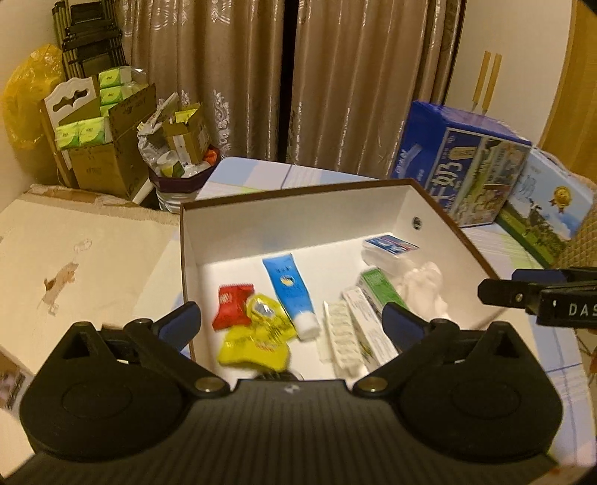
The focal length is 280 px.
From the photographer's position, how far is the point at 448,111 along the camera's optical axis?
375mm

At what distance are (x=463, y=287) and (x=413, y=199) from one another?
0.527ft

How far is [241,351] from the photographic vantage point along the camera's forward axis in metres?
0.285

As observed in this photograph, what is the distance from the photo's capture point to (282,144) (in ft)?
5.096

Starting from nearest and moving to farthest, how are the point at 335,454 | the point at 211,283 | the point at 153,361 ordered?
the point at 335,454 → the point at 153,361 → the point at 211,283

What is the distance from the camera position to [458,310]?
341mm

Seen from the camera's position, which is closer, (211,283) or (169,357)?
(169,357)

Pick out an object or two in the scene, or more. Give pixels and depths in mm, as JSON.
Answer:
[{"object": "yellow sachet", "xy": [258, 335], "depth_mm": 302}]

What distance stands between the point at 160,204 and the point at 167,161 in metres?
0.222

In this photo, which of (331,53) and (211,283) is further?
(331,53)

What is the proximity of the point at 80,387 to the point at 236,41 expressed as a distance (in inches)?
61.71

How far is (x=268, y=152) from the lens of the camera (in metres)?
1.536

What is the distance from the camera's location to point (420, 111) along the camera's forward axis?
37.8 cm

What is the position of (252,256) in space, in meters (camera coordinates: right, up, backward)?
(-0.059, -0.030, -0.417)

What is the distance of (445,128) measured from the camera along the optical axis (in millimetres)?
336

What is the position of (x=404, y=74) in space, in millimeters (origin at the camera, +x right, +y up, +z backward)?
(553, 796, -1121)

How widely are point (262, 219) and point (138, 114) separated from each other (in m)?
0.960

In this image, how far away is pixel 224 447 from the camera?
4.0 cm
